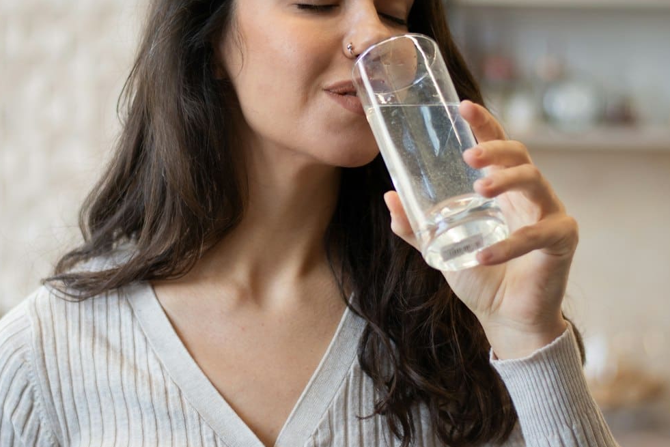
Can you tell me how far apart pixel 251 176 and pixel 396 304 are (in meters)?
0.22

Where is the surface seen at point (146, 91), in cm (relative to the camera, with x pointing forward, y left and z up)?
(136, 22, 15)

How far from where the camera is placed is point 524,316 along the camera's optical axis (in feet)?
3.70

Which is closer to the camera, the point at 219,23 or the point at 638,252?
the point at 219,23

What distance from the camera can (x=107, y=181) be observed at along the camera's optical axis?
140 centimetres

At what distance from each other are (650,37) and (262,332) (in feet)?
7.48

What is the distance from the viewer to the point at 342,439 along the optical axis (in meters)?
1.27

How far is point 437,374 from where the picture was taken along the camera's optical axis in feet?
4.25

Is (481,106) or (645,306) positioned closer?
(481,106)

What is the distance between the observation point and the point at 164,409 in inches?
50.2

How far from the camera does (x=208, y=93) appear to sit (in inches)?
52.0

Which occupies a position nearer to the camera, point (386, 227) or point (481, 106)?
point (481, 106)

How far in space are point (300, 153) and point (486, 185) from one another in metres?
0.31

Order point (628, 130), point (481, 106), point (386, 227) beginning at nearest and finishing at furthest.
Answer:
point (481, 106)
point (386, 227)
point (628, 130)

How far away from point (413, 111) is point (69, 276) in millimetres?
464

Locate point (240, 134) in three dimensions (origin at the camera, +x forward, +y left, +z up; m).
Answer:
(1.35, 0.11, 0.10)

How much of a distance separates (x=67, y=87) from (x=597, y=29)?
4.75ft

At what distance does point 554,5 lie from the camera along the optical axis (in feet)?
10.6

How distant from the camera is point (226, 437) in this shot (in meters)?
1.25

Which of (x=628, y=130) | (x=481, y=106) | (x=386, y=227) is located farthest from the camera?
(x=628, y=130)

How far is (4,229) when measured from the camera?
3.10 metres

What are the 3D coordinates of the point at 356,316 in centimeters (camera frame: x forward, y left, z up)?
(135, -2, -10)

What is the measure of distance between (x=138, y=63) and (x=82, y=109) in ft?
5.85
